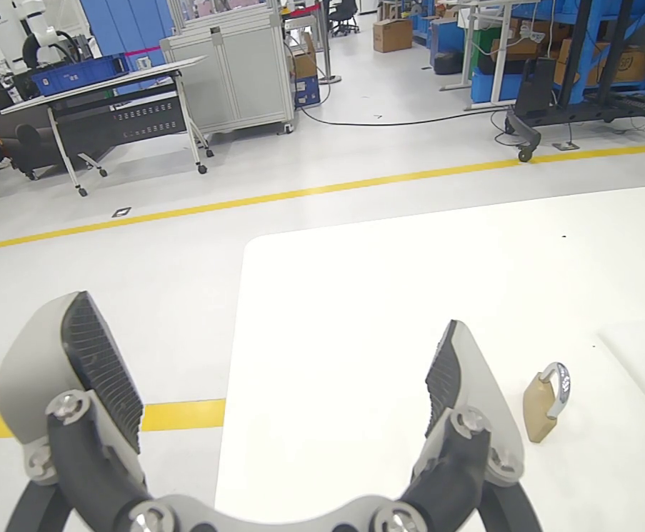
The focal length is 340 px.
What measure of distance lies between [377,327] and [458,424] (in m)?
0.274

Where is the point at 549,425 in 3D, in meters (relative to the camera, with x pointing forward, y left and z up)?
(0.244, -0.162, -0.113)

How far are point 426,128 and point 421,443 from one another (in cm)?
285.3

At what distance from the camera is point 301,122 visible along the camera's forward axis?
10.587 feet

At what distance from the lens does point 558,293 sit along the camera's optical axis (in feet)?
1.234

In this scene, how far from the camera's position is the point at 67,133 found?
96.83 inches

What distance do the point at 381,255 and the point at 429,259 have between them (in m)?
0.057

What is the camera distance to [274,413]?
29.0cm

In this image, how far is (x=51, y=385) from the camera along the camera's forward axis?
0.246 feet

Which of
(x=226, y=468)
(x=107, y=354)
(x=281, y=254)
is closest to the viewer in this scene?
(x=107, y=354)

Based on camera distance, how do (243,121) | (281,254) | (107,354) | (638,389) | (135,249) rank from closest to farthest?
(107,354)
(638,389)
(281,254)
(135,249)
(243,121)

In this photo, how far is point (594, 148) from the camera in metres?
2.184

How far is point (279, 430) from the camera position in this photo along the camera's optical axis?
277 millimetres

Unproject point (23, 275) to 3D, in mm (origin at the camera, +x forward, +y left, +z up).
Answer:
(1770, 1744, -38)

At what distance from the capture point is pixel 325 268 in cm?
43.3

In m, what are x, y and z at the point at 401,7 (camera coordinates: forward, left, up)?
(5.394, -1.148, 3.769)

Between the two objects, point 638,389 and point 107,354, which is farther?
point 638,389

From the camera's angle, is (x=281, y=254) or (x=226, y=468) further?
(x=281, y=254)

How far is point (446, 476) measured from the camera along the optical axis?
0.072m

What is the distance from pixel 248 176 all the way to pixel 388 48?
160.01 inches

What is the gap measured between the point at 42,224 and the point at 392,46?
5141 millimetres

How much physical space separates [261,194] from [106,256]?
3.281 ft

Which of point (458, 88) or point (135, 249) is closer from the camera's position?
point (135, 249)
